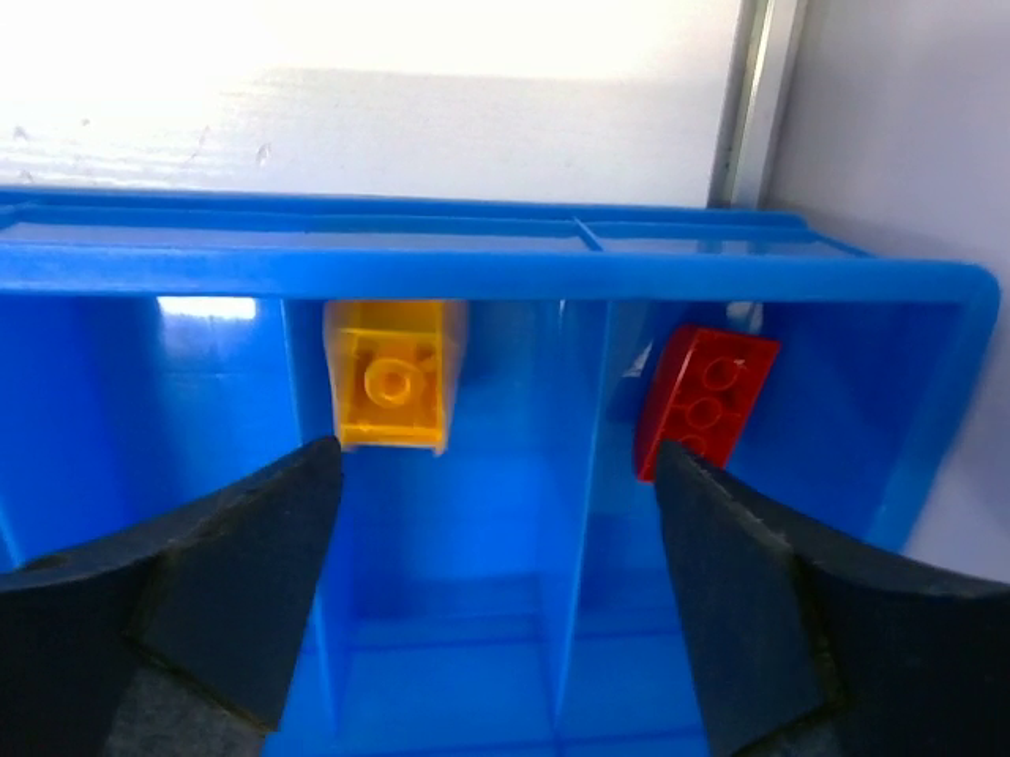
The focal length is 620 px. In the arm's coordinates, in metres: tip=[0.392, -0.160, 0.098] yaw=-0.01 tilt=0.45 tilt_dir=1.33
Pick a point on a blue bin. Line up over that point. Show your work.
Blue bin: pixel (496, 611)
Spot straight below the gripper: (479, 333)
Error right in the image: about 0.004 m
Error up in the image: about -0.135 m
Image right, in the arm's axes = (cos(yaw), sin(yaw)) = (cos(-0.01), sin(-0.01)) = (1.000, -0.010)
Image up, in the arm's axes = (-sin(yaw), cos(yaw)) = (0.010, 1.000)
Move = error right * image right + error up * image up = 0.004 * (1.000, -0.010) + (-0.135) * (0.010, 1.000) = (0.003, -0.135) m
Target = tip + move = (0.392, -0.160) + (0.003, -0.135) = (0.395, -0.295) m
Length of the move = sqrt(0.003^2 + (-0.135)^2) = 0.135 m
Lined up already (within 0.02 m)? 0.135 >= 0.02, so no
